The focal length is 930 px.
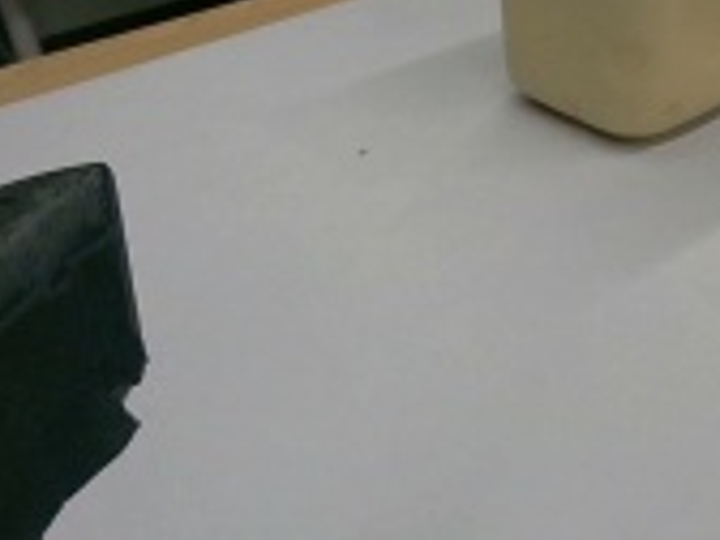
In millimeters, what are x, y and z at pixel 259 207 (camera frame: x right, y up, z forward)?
(-33, 22, 331)

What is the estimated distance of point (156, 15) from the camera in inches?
70.53

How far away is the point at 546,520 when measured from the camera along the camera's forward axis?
0.669 ft

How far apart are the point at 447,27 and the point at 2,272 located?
0.40 metres

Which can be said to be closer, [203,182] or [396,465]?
[396,465]

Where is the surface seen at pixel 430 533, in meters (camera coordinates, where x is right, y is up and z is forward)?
(0.016, -0.058, 0.207)

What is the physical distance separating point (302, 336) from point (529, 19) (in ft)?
0.49

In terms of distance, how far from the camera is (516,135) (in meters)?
0.35

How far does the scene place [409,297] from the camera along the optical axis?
278 millimetres

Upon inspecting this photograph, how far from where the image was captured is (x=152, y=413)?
0.831 feet

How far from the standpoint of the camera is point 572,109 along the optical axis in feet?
1.11

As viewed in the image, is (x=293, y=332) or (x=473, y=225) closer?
(x=293, y=332)

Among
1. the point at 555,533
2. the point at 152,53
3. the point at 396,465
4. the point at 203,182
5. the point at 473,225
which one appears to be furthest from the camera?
the point at 152,53

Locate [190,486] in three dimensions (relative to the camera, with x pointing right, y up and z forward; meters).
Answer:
(-0.038, -0.050, 0.230)

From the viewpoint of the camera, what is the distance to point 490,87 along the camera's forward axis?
1.277 ft

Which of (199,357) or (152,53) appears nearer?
(199,357)

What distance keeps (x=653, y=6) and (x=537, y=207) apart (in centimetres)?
7.7

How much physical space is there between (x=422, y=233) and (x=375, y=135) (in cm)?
7.7

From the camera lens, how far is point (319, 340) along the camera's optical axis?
0.879 ft

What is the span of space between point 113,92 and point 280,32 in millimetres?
88

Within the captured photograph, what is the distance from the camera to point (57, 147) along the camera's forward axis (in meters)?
0.39

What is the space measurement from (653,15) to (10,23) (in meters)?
1.51

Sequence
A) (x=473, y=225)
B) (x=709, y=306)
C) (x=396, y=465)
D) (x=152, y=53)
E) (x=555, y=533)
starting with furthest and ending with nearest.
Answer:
(x=152, y=53) > (x=473, y=225) > (x=709, y=306) > (x=396, y=465) > (x=555, y=533)
